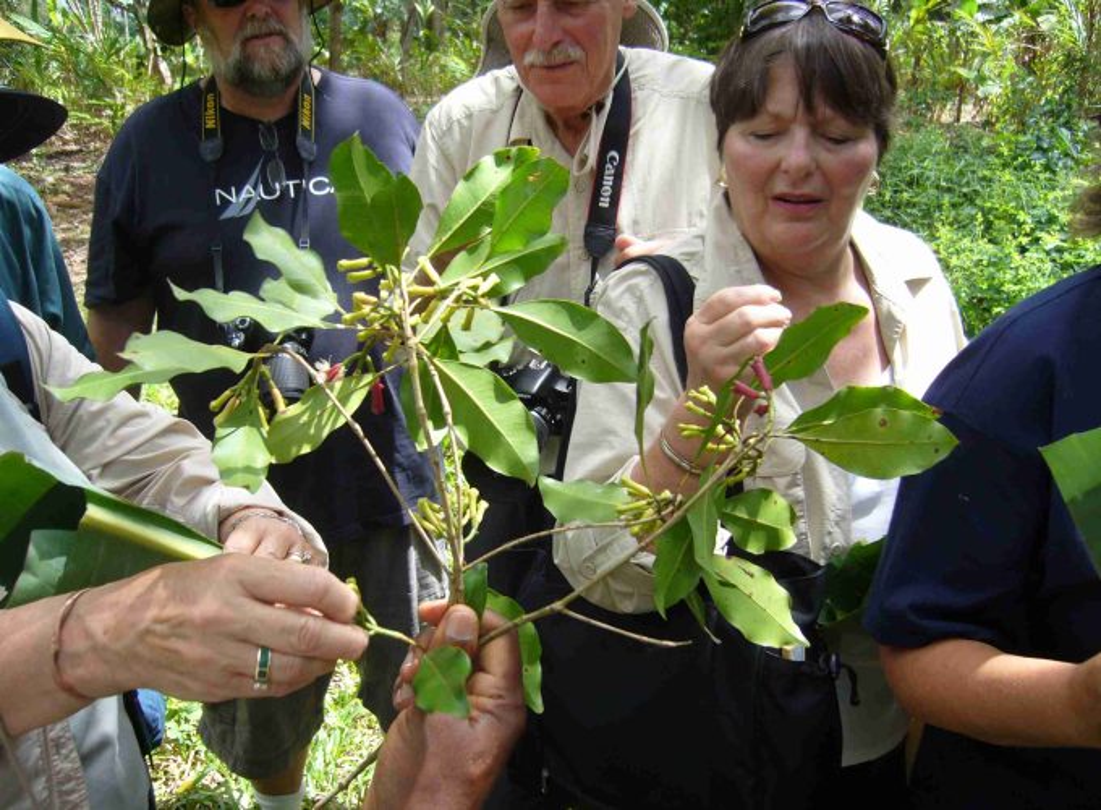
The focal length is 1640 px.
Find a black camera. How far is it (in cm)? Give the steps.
Position in the image: (541, 394)
Edge pixels: (525, 363), (561, 434)
Size in the image = √((561 - 525)² + (434 - 363)²) = 80 px
True size ≈ 7.8 cm
Depth = focal length × true size / size in the image = 1640 × 7.8 / 80 = 159.9 cm
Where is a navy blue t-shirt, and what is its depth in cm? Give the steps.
Position in the image: (219, 208)
Edge pixels: (180, 91), (365, 525)
Size in the image = √((365 - 180)² + (525 - 91)²) = 472 px
True size ≈ 55.4 cm
Depth = focal length × true size / size in the image = 1640 × 55.4 / 472 = 192.5 cm
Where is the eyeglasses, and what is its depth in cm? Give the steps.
Position in the image: (274, 161)
Edge pixels: (266, 122), (279, 188)
Size in the image = √((279 - 266)² + (188 - 122)²) = 67 px
True size ≈ 8.0 cm
Depth = focal length × true size / size in the image = 1640 × 8.0 / 67 = 195.8 cm
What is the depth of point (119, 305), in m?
1.964
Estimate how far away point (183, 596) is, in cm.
109.8
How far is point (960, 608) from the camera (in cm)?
120.7
